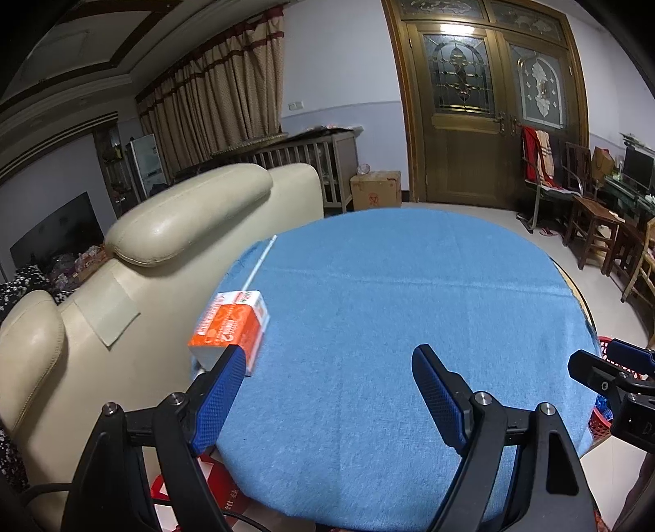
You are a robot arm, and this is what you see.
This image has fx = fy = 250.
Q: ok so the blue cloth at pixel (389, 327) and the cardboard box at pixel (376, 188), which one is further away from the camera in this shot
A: cardboard box
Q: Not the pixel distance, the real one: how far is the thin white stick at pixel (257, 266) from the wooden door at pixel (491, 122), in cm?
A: 267.3
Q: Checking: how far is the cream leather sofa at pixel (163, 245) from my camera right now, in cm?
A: 40.5
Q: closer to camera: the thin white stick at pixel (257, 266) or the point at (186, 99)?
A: thin white stick at pixel (257, 266)
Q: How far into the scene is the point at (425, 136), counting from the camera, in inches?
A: 84.5
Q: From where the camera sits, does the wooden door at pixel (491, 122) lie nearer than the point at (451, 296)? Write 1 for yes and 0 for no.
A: 0
